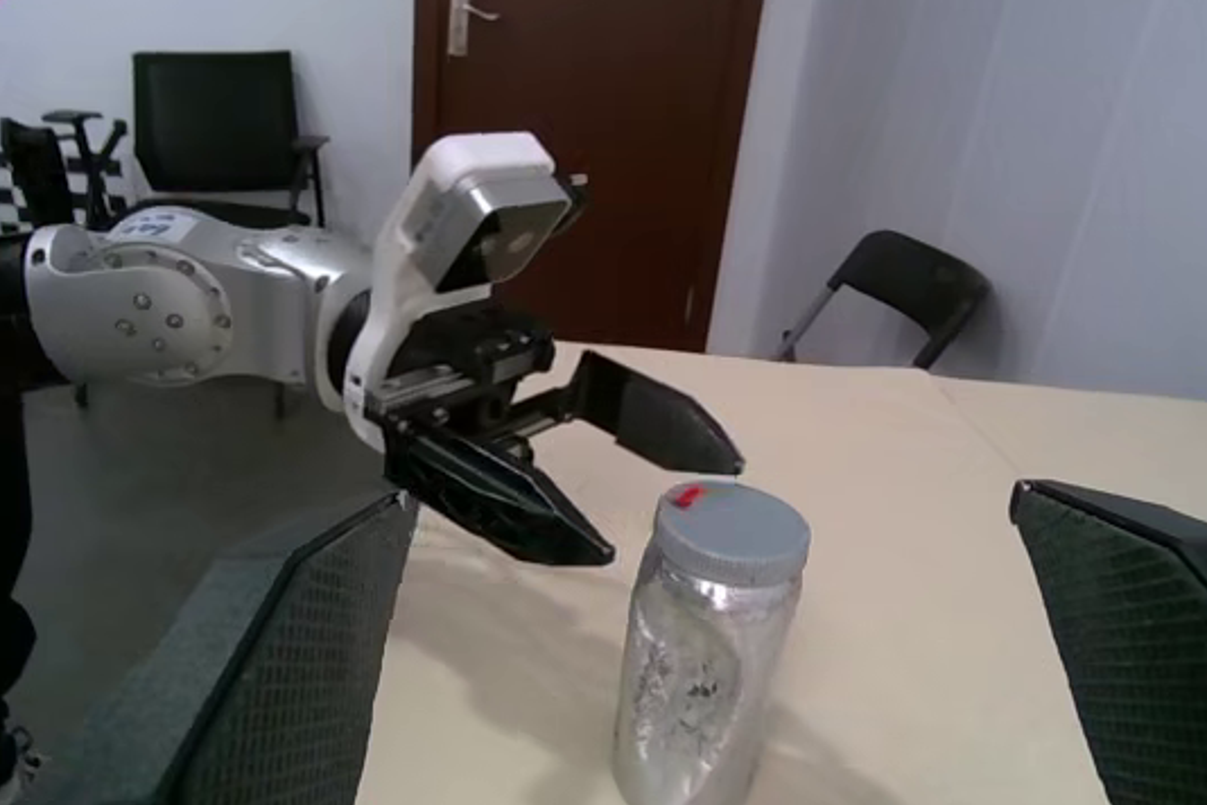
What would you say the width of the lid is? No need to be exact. About 51 mm
